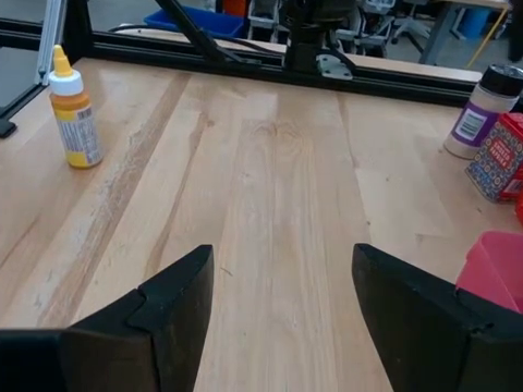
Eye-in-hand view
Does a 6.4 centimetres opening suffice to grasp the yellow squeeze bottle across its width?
yes
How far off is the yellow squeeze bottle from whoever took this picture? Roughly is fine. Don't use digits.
thirty-three centimetres
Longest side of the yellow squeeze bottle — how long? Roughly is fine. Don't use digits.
twelve centimetres
